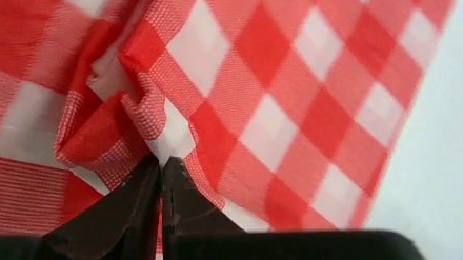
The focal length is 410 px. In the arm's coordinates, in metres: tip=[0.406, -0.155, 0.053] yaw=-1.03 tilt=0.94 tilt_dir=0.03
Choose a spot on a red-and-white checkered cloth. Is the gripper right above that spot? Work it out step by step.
Red-and-white checkered cloth: pixel (237, 19)
Where the gripper would land: (136, 154)
Offset right in the picture ≈ 0.051 m
Offset up in the picture ≈ 0.058 m
Picture right, in the arm's axes = (cos(yaw), sin(yaw)) = (cos(-1.03), sin(-1.03)) = (0.515, -0.857)
Picture up, in the arm's axes = (-sin(yaw), cos(yaw)) = (0.857, 0.515)
Move = offset right × picture right + offset up × picture up = 0.051 × (0.515, -0.857) + 0.058 × (0.857, 0.515) = (0.076, -0.014) m
Target = tip + move = (0.406, -0.155) + (0.076, -0.014) = (0.482, -0.169) m
Length of the move = √(0.076² + (-0.014)²) = 0.077 m
Lined up (within 0.02 m)? 0.077 ≥ 0.02, so no
